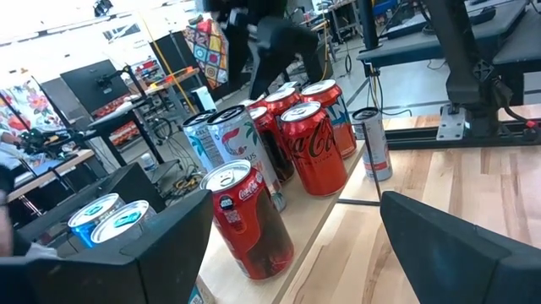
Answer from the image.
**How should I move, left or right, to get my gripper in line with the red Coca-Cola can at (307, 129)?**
right

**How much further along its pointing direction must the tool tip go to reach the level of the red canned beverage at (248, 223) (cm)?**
12.4 cm

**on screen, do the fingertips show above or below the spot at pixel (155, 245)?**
above

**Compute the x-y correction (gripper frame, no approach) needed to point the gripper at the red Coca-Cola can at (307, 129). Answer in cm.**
right by 3.2 cm; down by 3.4 cm

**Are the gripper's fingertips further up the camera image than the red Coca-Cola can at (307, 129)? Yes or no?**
no

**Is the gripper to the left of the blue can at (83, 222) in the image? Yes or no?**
no

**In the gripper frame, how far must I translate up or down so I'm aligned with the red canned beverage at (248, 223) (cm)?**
down by 9.4 cm

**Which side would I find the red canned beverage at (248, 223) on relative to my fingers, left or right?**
left

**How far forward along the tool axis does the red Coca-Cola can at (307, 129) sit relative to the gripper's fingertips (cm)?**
24.1 cm

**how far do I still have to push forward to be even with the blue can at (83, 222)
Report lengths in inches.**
5.1 in

